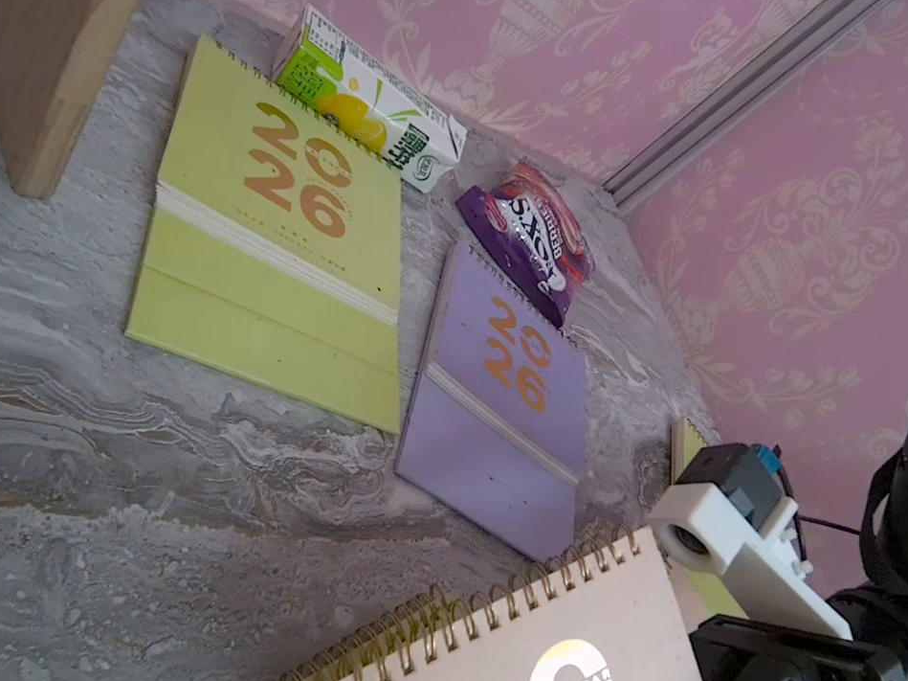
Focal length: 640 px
- object width the yellow-green calendar at x=268, y=282: 5.7 inches.
- depth of the yellow-green calendar at x=268, y=282: 14.1 inches.
